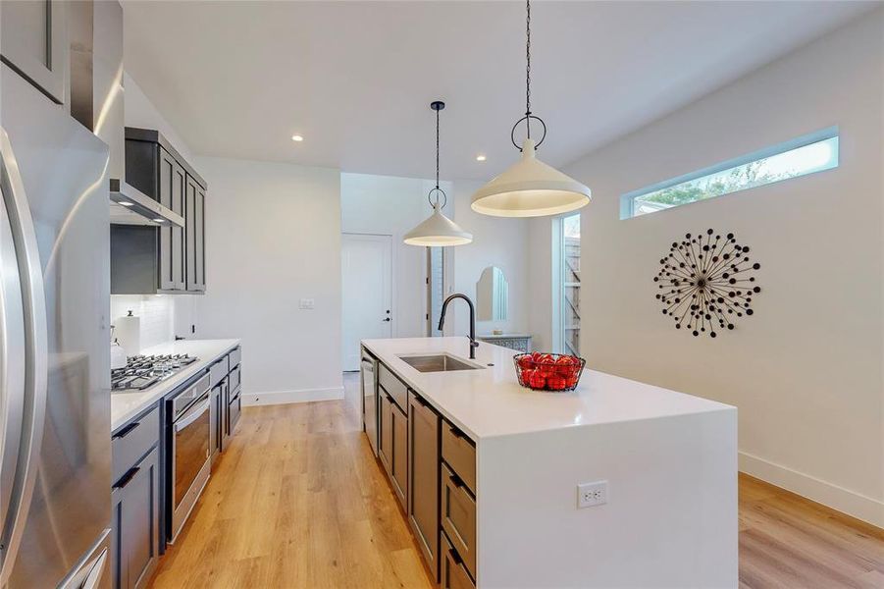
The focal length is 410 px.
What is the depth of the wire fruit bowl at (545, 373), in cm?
177.9
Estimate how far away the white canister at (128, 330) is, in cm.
257.6
